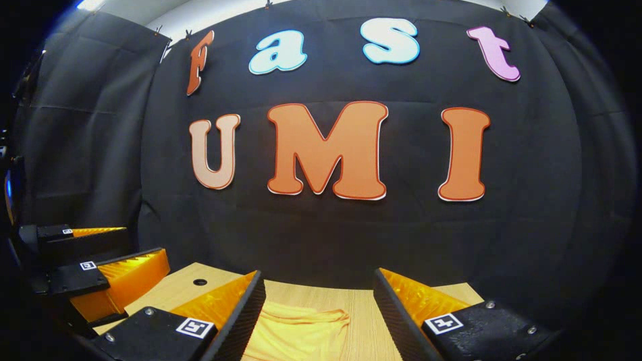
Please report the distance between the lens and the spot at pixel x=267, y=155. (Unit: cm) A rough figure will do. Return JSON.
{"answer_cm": 62}
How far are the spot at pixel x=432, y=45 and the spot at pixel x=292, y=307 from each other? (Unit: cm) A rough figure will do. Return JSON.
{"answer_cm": 96}
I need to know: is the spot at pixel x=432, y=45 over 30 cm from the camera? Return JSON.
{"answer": true}
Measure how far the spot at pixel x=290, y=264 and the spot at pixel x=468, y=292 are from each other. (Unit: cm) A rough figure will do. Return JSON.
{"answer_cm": 61}
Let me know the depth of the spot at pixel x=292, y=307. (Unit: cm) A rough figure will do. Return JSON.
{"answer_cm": 50}
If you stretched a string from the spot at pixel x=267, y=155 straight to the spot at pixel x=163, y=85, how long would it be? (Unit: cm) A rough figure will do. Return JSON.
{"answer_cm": 67}
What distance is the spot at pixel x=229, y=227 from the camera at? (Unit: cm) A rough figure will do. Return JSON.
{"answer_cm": 69}
